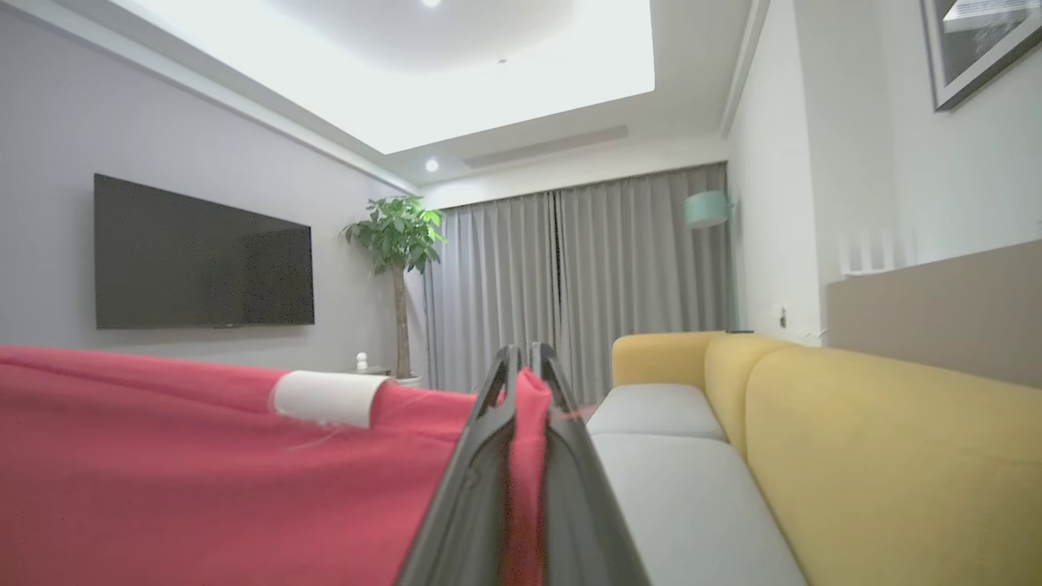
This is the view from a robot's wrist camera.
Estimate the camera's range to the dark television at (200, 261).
Somewhere near 214.0 cm.

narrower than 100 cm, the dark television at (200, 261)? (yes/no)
yes

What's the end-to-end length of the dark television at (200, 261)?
Around 116.2 cm long.

